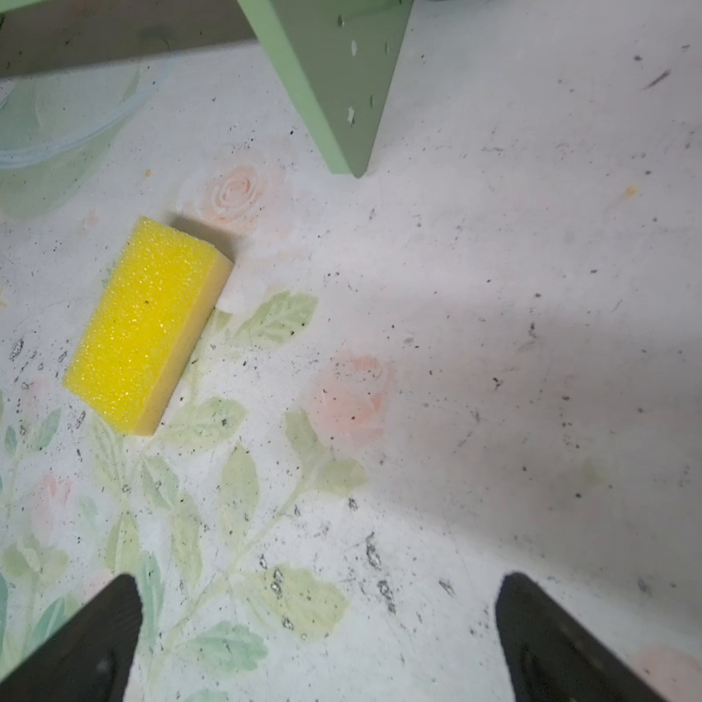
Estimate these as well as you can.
What distance separates the yellow sponge at pixel column 148, row 320 from the camera?
A: 33.7 centimeters B: 23.6 centimeters
-> B
Let me know the length of the yellow sponge at pixel column 148, row 320.
A: 36.1 centimeters B: 20.3 centimeters C: 6.4 centimeters D: 11.4 centimeters
-> D
